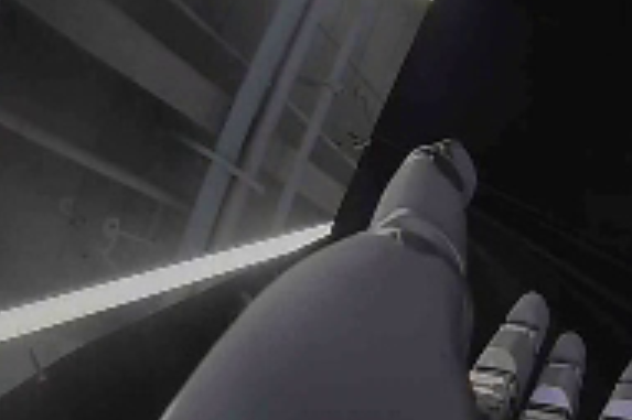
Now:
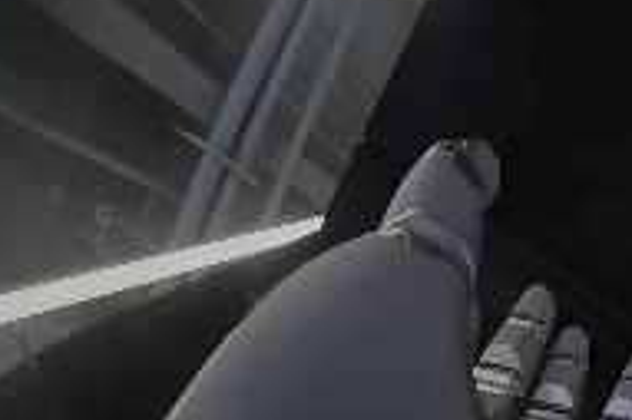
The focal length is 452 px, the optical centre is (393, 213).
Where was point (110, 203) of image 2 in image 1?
[118, 215]
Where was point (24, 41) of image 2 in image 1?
[29, 55]
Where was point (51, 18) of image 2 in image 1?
[55, 31]
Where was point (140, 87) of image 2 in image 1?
[146, 98]
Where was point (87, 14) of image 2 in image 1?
[92, 27]
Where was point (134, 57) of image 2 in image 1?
[139, 69]
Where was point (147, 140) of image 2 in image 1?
[154, 151]
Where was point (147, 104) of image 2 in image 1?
[153, 115]
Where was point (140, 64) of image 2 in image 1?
[146, 75]
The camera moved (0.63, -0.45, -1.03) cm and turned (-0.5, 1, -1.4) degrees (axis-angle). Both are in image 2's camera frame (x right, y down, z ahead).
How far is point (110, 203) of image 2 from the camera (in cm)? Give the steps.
Same point in image 1: (118, 215)
Lens distortion: too large to triangulate
Estimated depth ~ 223.9 cm
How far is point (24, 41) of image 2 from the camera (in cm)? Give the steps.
Same point in image 1: (29, 55)
Lens distortion: too large to triangulate
Estimated depth ~ 166.1 cm
